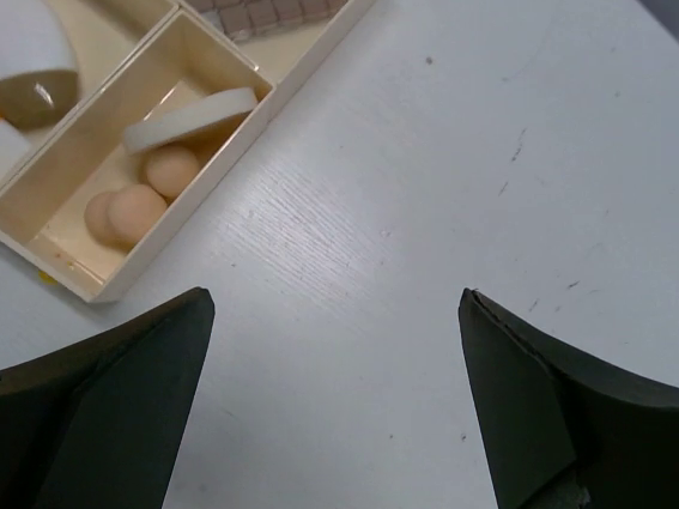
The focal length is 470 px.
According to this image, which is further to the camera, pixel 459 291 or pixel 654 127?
pixel 654 127

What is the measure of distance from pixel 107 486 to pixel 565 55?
489mm

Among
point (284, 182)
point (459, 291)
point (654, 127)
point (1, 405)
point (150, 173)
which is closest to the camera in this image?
point (1, 405)

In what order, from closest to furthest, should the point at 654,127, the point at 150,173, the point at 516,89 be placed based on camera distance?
the point at 150,173
the point at 516,89
the point at 654,127

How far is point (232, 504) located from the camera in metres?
0.33

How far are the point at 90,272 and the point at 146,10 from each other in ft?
0.59

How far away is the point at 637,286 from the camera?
0.43 metres

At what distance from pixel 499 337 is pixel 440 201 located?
289mm

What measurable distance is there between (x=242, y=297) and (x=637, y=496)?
0.30 meters

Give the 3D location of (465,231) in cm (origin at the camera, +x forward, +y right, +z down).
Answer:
(39.1, 10.6, -1.9)

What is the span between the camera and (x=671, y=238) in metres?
0.44

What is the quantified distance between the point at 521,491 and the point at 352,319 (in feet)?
0.88

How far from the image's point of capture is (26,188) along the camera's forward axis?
0.27 meters

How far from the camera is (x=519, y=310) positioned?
39.5 cm

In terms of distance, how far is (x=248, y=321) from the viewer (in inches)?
13.56

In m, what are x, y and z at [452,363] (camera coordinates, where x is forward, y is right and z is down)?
(0.377, 0.091, 0.088)

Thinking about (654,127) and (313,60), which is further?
(654,127)

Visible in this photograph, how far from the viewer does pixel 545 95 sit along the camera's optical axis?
0.42 metres

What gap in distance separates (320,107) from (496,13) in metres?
0.20

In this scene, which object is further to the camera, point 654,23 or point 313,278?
point 654,23

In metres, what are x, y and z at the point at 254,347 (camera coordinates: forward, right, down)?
(0.344, -0.062, 0.068)

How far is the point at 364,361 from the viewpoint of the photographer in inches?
14.21

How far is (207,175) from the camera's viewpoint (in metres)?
0.30
